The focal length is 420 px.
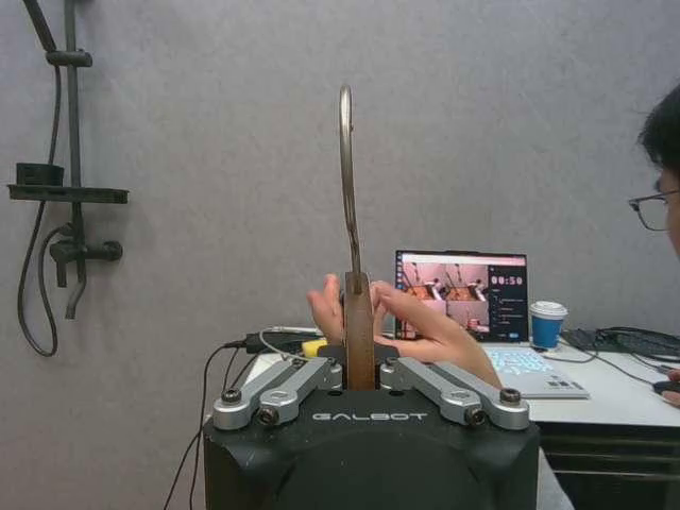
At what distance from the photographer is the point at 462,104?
1.17m

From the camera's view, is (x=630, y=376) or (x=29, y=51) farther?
(x=29, y=51)

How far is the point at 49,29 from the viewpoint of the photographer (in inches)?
42.65

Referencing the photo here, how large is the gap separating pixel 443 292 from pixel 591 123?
65.8cm

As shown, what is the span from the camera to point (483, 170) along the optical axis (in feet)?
3.91

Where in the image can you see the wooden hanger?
(358, 330)

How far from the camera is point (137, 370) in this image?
4.229 ft

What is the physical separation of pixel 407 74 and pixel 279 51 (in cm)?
36.1

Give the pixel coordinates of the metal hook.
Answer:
(347, 175)

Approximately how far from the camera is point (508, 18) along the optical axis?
1.14 metres

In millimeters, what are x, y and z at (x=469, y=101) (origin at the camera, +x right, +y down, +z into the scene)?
(375, -440, 1166)

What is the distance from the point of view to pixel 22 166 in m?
1.09

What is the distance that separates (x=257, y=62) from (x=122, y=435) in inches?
47.75

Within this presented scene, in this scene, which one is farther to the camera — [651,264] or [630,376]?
[651,264]

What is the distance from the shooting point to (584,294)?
123.8cm

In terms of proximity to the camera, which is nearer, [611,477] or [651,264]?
[611,477]

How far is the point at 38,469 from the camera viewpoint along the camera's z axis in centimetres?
133.8

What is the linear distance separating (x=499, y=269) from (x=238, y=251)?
72.8 cm

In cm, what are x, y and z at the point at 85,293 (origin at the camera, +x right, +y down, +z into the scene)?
(-75.8, 10.8, 125.9)
